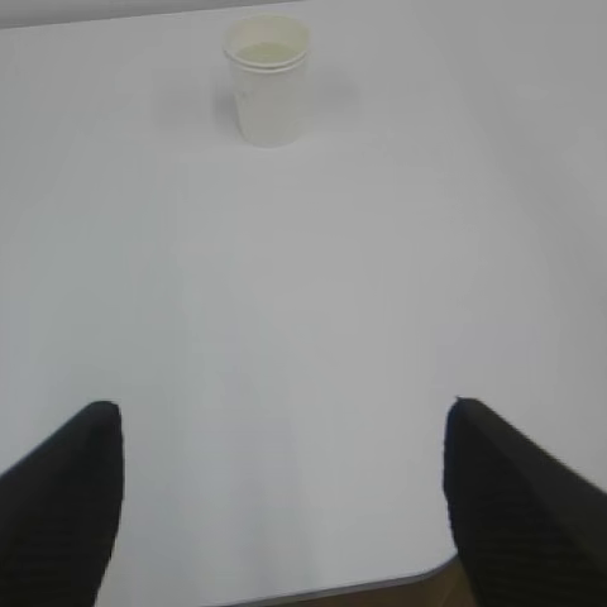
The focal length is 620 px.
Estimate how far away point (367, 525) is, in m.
0.340
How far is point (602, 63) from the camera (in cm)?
59.8
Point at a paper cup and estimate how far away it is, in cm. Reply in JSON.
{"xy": [266, 47], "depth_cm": 51.5}
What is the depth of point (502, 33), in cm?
63.7
